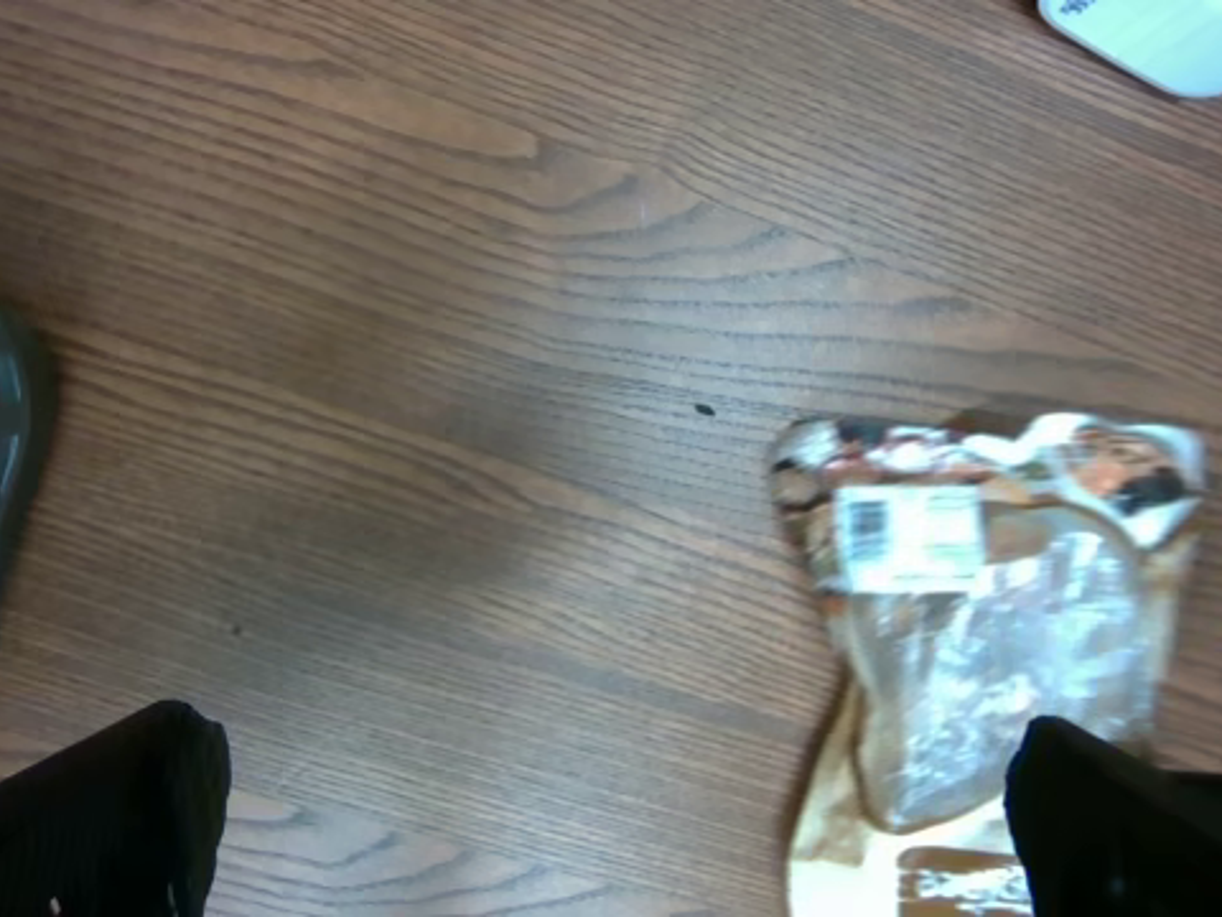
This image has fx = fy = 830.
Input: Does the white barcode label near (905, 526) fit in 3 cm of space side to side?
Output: no
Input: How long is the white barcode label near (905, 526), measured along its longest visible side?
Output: 6.4 cm
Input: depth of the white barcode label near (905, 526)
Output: 35.0 cm
